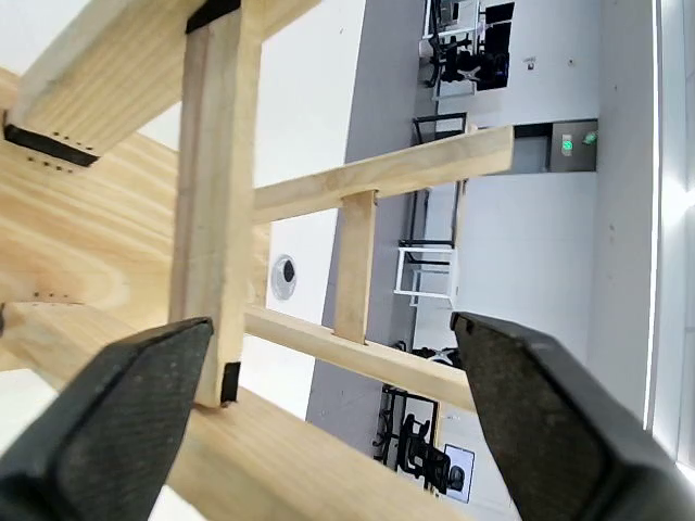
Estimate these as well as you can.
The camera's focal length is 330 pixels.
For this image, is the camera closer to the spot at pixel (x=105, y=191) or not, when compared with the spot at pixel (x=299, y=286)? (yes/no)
yes

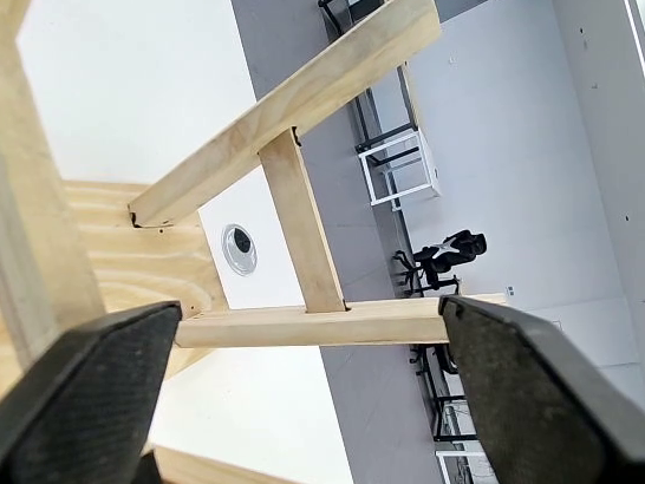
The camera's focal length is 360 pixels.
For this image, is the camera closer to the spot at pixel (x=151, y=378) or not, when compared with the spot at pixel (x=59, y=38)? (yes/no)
yes

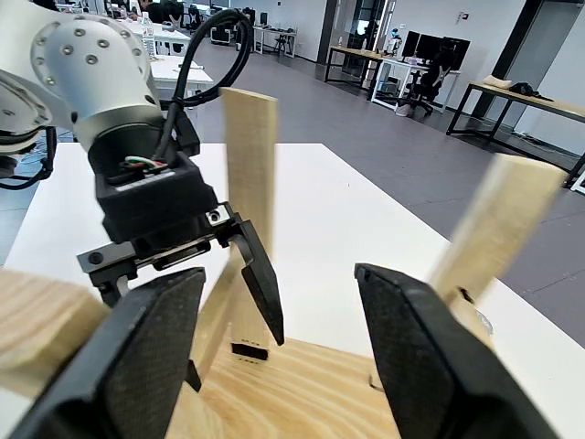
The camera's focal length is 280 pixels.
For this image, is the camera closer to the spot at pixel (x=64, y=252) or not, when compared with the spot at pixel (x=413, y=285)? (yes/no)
no

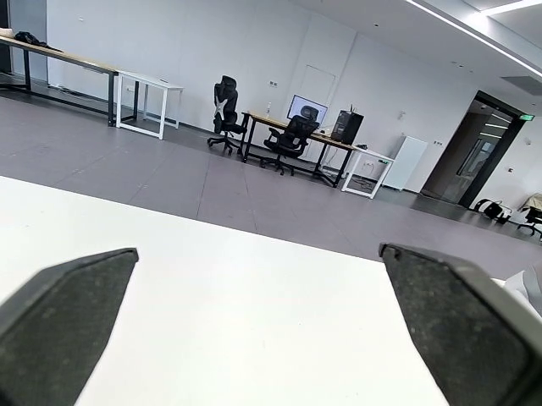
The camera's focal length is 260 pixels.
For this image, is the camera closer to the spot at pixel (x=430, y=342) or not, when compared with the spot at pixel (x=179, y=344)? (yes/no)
yes

